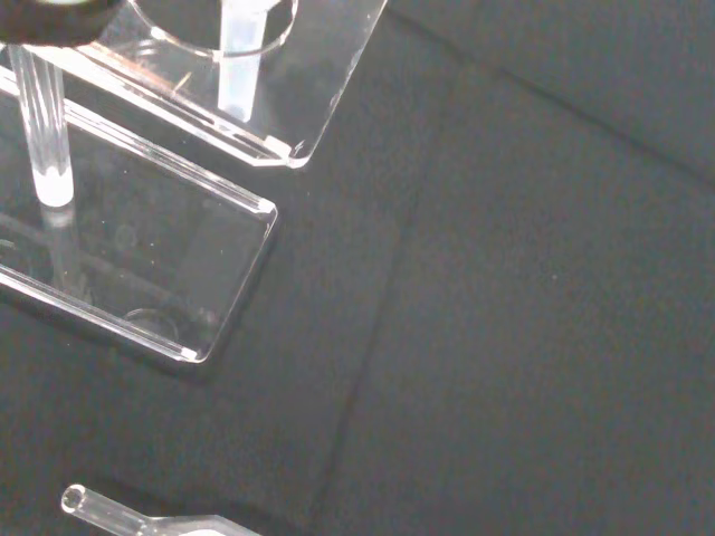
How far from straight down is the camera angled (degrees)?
29
